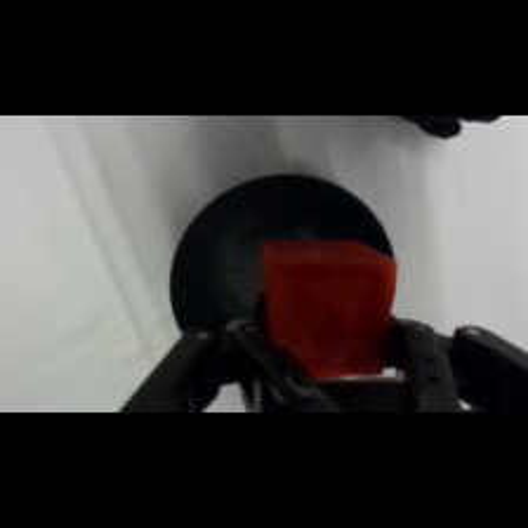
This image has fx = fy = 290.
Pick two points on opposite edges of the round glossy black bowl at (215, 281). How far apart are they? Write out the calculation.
Physical size ≈ 14.6 cm
Opposite edges: (173, 282), (359, 202)
Size in pixels = sqrt((359 - 173)^2 + (282 - 202)^2) = 202 px
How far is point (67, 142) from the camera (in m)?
0.23
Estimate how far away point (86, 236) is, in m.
0.25
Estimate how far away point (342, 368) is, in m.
0.12
